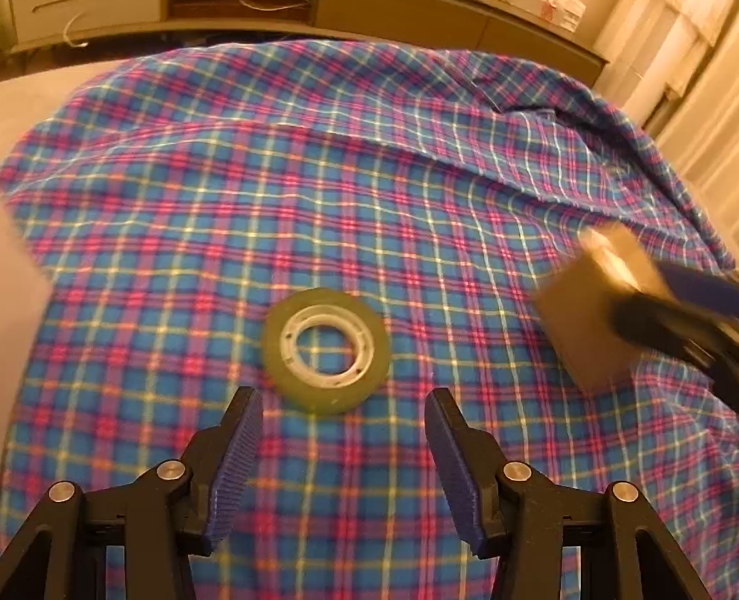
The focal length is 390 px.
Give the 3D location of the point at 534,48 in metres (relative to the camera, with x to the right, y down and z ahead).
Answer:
(0.631, -0.923, 1.117)

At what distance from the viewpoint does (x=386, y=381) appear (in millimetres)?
146

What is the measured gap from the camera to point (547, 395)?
162mm

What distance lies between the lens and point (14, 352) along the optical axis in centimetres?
9.5

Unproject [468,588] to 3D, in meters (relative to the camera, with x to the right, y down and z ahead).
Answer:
(0.039, 0.106, 0.110)

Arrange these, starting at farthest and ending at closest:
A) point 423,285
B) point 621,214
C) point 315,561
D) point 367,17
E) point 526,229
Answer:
point 367,17 → point 621,214 → point 526,229 → point 423,285 → point 315,561

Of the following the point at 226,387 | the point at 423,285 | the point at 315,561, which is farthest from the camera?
the point at 423,285

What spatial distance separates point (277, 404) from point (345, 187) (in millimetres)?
120

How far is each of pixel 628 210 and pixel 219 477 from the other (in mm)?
326

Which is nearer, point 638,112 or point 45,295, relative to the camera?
point 45,295

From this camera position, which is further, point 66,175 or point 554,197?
point 554,197

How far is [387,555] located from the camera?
11.2 cm

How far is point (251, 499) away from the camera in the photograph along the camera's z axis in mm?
111

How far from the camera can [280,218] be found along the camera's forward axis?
17.5 cm

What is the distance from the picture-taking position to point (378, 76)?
249 mm

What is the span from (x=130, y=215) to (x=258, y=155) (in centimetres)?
7.3

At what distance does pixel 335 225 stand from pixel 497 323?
9.0cm

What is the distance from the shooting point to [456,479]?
8.4 cm

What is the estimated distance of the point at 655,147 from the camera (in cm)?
27.0

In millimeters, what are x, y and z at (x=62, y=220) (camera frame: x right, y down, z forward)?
(-149, -39, 142)

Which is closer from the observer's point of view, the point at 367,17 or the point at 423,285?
the point at 423,285

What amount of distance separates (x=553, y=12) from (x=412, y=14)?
73.6cm

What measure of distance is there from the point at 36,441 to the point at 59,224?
105 mm
